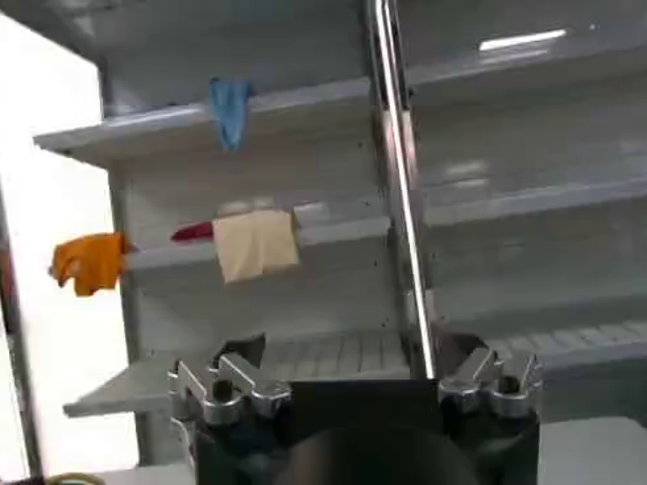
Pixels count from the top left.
From the camera, pixel (x=352, y=261) is more distant than pixel (x=127, y=256) by 0.29 meters.
From the camera, pixel (x=8, y=70) is more distant than pixel (x=530, y=309) by 0.41 meters.
From the camera, pixel (x=139, y=33) is more distant than pixel (x=281, y=370) by 0.30 meters.
From where the picture was taken, pixel (x=58, y=301) is about 1.79 meters away.
In the real scene, pixel (x=8, y=70) and pixel (x=58, y=301) are separated by 0.95 meters, point to point.
